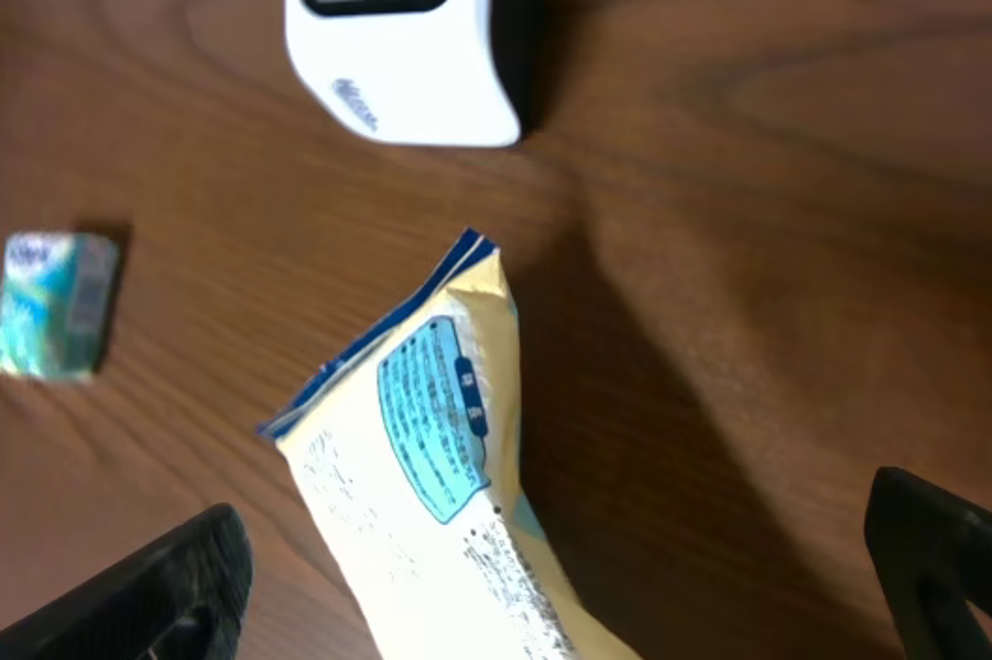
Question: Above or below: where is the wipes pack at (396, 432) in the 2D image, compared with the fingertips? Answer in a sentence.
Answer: In the 2D image, the wipes pack at (396, 432) is above the fingertips.

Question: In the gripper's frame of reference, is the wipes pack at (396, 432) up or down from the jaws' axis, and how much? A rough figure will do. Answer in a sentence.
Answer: In the tool frame, the vertical correction needed to align with the wipes pack at (396, 432) is 0.03 m down.

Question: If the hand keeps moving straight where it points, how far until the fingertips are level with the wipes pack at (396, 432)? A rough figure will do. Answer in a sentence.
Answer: Only counting the approach direction, the wipes pack at (396, 432) is forward of the fingertip plane by 0.07 m.

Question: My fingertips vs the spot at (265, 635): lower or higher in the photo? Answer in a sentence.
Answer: The fingertips are higher in the photo.

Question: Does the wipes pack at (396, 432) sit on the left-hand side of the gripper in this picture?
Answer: yep

